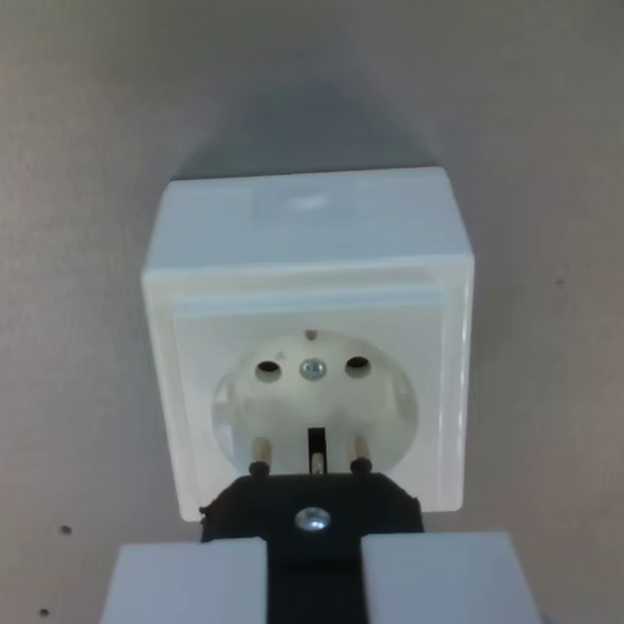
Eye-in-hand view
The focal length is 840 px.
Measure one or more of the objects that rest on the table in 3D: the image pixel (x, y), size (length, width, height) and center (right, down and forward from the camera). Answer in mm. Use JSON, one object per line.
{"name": "white power socket", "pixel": [287, 313], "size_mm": [59, 56, 51], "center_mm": [0, 5, 182]}

